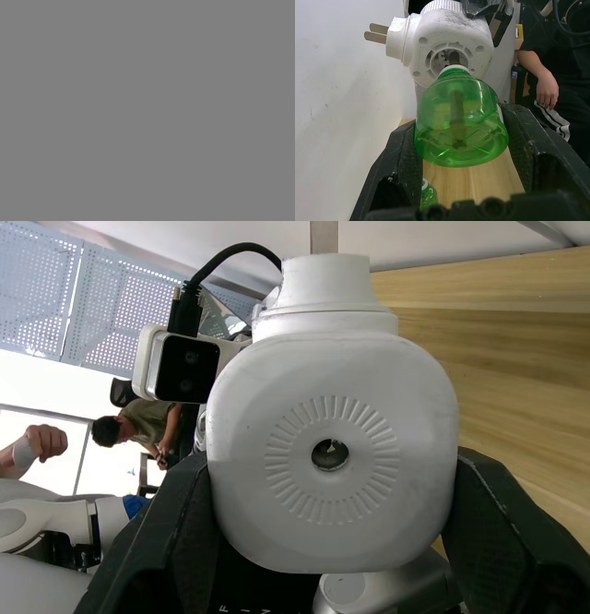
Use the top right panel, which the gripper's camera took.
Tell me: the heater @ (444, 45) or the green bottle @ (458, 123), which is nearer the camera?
the green bottle
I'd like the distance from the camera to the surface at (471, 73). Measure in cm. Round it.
13 centimeters
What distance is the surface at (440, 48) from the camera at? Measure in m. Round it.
0.11 meters
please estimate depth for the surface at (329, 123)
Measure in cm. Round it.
30 centimeters
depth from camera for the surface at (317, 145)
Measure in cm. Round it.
28 centimeters
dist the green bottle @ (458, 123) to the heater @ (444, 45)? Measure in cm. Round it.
6 centimeters
